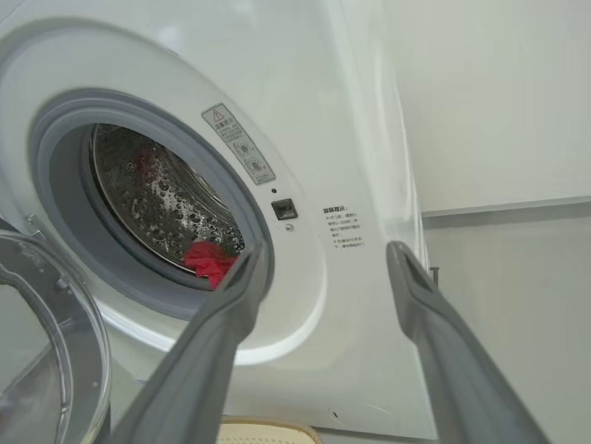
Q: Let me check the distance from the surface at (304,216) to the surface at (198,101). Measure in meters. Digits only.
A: 0.134
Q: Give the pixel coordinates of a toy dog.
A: Not in frame
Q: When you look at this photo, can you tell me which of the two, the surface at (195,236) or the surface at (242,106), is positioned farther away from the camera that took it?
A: surface at (195,236)
